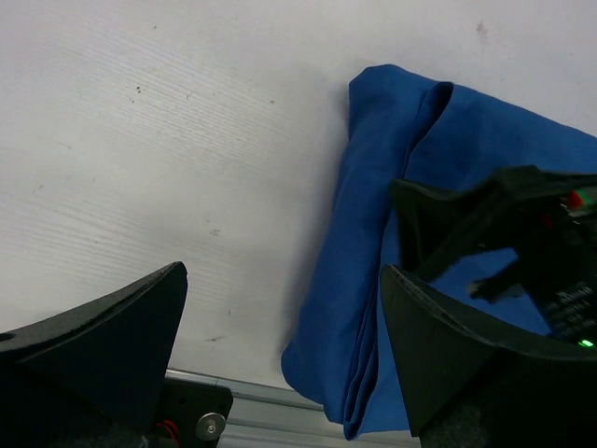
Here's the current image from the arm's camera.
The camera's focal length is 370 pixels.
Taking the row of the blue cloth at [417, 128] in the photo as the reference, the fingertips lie below it.
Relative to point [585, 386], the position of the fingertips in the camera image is higher.
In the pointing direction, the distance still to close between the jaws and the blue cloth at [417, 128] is 6.2 inches.
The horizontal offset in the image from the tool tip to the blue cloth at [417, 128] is 3.8 inches to the right.
